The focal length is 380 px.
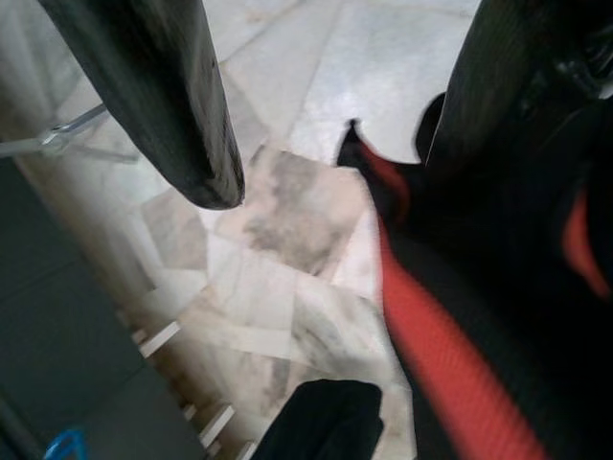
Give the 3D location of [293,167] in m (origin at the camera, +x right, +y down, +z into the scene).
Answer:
(-0.027, -0.158, 0.869)

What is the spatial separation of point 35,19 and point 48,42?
0.195 feet

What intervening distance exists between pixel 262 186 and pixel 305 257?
0.672 ft

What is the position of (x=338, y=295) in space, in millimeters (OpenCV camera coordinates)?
(84, 150, 967)

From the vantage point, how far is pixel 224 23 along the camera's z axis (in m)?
0.80

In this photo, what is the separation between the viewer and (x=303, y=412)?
0.93 metres

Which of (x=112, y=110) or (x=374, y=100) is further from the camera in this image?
(x=374, y=100)

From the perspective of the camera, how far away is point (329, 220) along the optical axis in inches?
34.90

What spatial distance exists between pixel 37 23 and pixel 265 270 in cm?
91.4

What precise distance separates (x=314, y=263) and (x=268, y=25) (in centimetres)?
53.6

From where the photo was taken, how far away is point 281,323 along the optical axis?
43.39 inches

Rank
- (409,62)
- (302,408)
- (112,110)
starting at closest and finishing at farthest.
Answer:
(112,110) → (409,62) → (302,408)

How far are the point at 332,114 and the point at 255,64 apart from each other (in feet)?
0.66

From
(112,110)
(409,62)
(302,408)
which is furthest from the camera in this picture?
(302,408)

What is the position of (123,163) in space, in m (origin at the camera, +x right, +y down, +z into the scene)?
(-0.492, -0.198, 1.025)

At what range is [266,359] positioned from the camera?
1204mm

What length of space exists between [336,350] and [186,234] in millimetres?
546

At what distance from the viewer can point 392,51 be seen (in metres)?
0.67

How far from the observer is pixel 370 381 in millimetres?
1046

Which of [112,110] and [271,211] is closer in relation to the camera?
[112,110]

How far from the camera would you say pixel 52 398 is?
920mm

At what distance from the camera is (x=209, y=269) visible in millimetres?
1141
